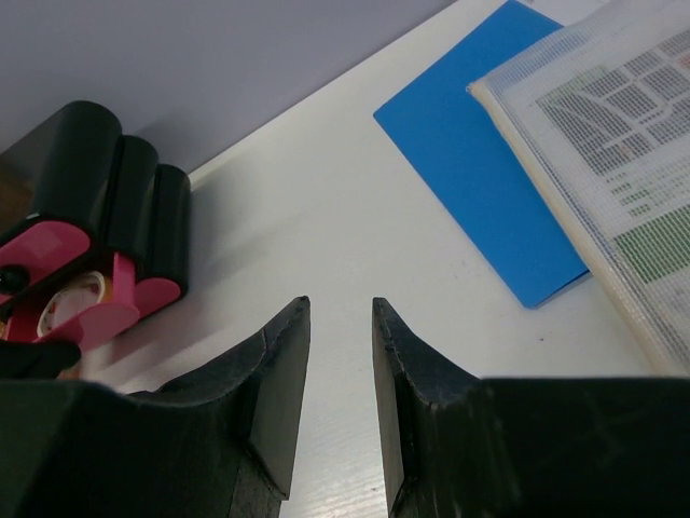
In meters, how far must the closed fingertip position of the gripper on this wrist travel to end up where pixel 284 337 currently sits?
0.042

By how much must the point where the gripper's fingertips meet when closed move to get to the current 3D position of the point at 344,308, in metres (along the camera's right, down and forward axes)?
(-0.003, 0.029, 0.247)

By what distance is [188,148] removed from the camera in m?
0.621

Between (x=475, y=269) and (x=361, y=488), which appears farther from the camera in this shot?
(x=475, y=269)

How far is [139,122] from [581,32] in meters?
0.538

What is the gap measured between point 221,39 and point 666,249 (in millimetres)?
517

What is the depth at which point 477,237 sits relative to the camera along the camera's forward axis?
0.363m

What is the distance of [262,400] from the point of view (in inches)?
3.34

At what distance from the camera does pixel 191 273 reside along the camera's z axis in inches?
20.86

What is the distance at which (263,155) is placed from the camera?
1.910 feet

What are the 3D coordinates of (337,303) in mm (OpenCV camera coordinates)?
(-15, 44, 402)

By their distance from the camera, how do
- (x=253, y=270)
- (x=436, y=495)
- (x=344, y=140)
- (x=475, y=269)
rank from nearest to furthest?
1. (x=436, y=495)
2. (x=475, y=269)
3. (x=253, y=270)
4. (x=344, y=140)

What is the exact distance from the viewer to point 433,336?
0.340 metres

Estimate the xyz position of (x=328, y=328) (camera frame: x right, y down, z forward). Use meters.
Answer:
(-0.023, 0.066, 0.393)

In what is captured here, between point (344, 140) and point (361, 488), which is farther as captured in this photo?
point (344, 140)

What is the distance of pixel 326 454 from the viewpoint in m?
0.335

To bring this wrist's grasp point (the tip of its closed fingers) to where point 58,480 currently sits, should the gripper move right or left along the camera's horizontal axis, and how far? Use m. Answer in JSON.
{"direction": "left", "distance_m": 0.018}

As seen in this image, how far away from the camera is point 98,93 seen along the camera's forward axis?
0.535 m

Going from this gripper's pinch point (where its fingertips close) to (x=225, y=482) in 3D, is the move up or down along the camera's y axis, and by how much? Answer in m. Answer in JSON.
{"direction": "down", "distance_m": 0.017}

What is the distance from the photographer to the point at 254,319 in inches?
17.40

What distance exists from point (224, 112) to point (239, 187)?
0.113 meters

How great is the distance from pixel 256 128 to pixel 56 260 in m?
0.320

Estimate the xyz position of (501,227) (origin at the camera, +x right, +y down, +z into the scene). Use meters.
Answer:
(0.125, -0.025, 0.356)

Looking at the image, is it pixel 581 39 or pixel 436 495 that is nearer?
pixel 436 495

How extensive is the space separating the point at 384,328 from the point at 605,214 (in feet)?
0.867

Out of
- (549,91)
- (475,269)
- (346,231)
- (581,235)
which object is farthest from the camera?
(346,231)

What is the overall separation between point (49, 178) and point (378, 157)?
0.333 m
